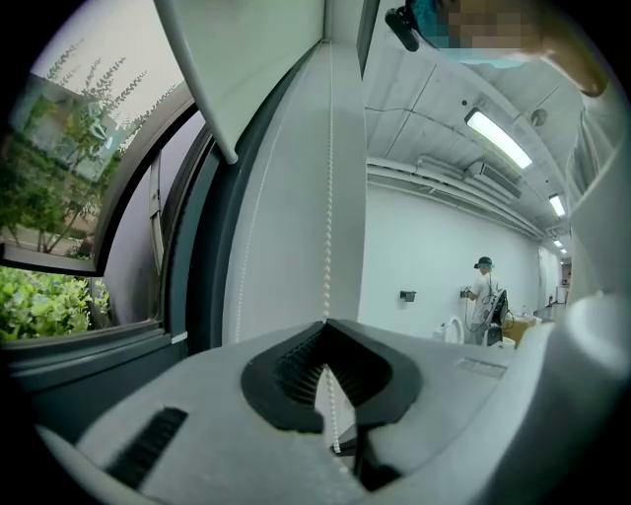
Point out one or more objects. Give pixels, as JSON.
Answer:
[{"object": "bead chain", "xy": [328, 248]}, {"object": "person", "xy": [483, 297]}]

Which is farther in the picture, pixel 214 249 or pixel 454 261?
pixel 454 261

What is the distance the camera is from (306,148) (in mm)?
270

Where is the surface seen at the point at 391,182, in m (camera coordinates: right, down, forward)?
(0.979, -0.917, 1.764)

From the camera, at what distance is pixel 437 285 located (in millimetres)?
1698

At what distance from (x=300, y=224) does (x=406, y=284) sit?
6.307 feet

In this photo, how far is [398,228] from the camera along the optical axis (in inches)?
71.28

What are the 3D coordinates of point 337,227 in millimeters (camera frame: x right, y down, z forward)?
(32, -40, 244)

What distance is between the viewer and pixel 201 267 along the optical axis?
0.20 metres

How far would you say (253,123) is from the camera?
0.24 m

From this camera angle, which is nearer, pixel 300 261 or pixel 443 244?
pixel 300 261

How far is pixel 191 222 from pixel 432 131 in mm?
2149

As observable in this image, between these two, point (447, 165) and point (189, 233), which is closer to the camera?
point (189, 233)

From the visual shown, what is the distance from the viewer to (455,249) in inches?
69.76

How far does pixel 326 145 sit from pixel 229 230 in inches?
9.98

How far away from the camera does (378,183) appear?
1.78 meters

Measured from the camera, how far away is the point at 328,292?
0.745ft

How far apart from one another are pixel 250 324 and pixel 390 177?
1.97 m
